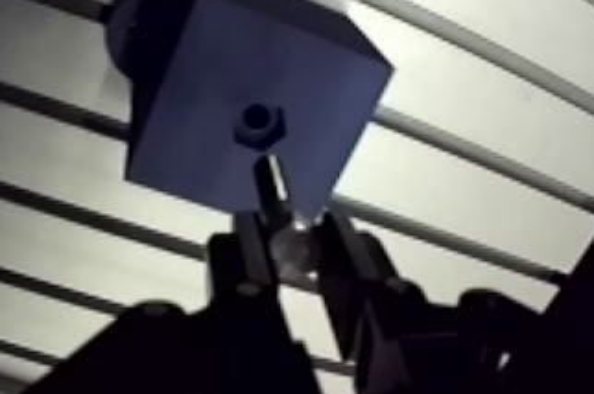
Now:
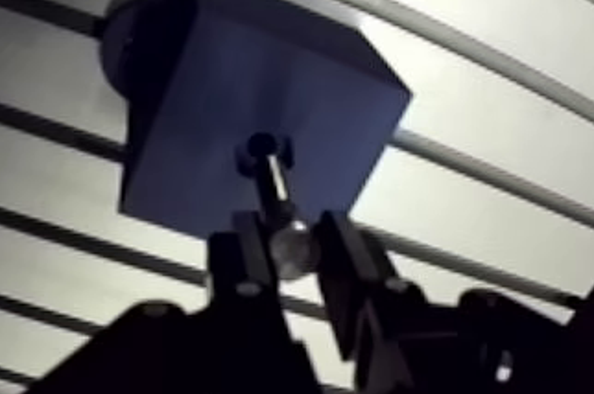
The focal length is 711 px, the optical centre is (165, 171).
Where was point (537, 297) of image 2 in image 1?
[518, 271]
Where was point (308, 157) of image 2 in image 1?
[299, 130]
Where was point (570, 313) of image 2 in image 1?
[555, 290]
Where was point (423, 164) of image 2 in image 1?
[406, 141]
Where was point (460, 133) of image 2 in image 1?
[443, 113]
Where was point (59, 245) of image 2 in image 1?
[66, 221]
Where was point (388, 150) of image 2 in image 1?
[371, 127]
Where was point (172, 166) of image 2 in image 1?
[174, 135]
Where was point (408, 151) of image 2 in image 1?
[391, 129]
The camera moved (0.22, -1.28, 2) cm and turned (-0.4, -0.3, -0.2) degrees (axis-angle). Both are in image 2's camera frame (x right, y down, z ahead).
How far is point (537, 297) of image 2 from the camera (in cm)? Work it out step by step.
Same point in image 1: (518, 271)
Lens distortion: too large to triangulate
Estimated depth ≈ 34.8 cm
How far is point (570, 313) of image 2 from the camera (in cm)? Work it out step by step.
Same point in image 1: (555, 290)
Lens distortion: too large to triangulate
Estimated depth ≈ 35.2 cm
